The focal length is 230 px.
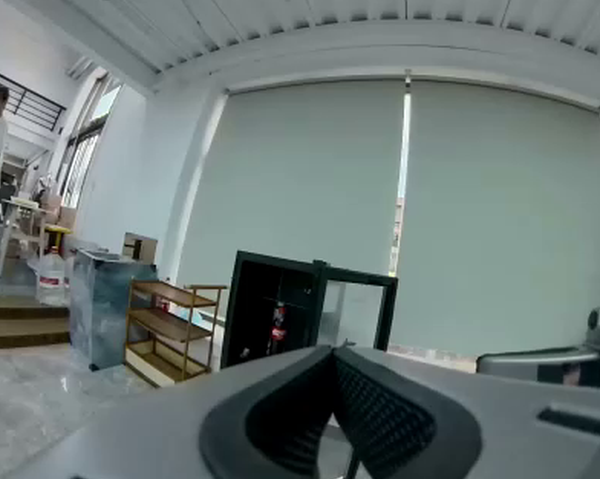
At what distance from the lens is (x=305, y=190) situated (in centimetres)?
169.9

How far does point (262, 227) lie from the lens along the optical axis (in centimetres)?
178.4

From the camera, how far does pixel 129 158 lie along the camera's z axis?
2.351 meters

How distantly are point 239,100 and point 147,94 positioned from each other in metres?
1.390

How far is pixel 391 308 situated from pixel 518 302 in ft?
3.253

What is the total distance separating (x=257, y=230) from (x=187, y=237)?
0.759 metres

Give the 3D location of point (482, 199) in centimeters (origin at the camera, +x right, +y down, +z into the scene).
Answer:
(118.0, -26.3, 121.6)

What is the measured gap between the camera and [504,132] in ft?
3.922

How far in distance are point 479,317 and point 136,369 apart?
241.8 centimetres

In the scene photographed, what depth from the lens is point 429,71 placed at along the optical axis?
4.629 feet

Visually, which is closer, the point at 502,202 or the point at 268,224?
the point at 502,202

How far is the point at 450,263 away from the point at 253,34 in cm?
257.8

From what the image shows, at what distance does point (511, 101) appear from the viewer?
1183 millimetres

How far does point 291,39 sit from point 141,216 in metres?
2.119

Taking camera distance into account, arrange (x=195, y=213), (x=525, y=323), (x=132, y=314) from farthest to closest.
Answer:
1. (x=195, y=213)
2. (x=132, y=314)
3. (x=525, y=323)

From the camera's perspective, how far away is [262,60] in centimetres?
183.7

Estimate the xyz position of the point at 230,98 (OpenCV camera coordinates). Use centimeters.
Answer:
(-76.1, -146.3, 219.7)

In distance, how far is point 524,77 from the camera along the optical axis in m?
1.066

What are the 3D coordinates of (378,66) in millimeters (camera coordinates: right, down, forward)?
(601, -1419, 1546)

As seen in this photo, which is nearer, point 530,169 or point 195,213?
point 530,169

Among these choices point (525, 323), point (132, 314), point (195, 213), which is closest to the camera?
point (525, 323)

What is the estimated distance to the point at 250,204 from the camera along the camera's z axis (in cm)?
186.1

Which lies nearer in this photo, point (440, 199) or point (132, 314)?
point (440, 199)
